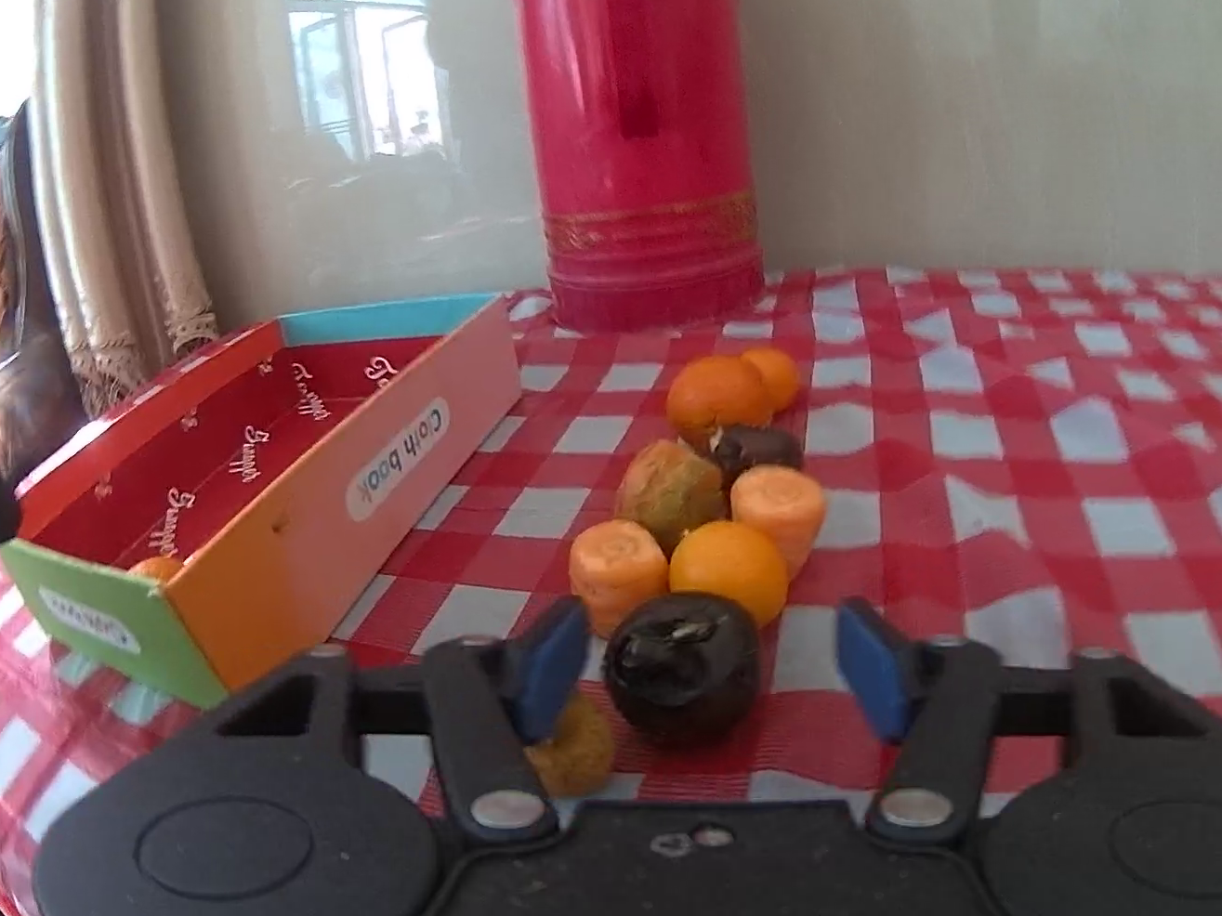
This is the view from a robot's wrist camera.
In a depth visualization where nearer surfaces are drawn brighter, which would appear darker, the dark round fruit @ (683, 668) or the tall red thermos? the tall red thermos
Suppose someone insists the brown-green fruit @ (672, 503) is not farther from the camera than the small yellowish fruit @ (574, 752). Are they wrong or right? wrong
